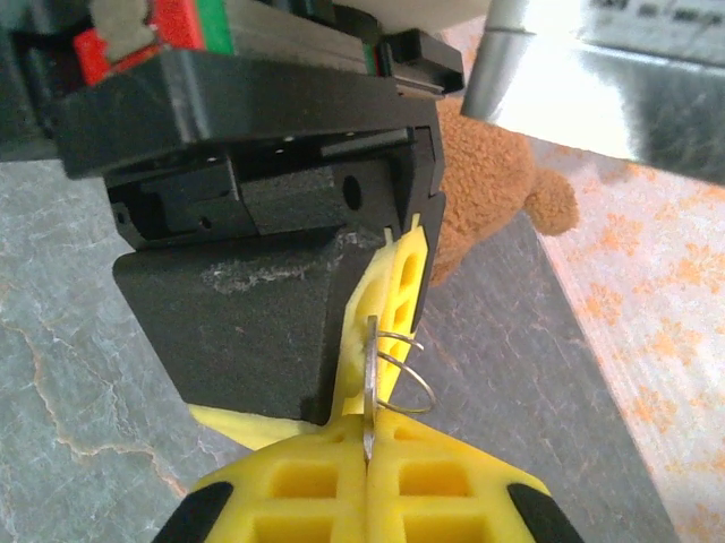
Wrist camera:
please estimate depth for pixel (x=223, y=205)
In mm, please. 81 mm
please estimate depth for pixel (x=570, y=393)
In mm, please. 542 mm
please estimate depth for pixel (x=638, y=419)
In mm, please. 565 mm
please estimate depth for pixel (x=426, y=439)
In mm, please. 78 mm
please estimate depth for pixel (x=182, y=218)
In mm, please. 90 mm
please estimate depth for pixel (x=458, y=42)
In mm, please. 723 mm
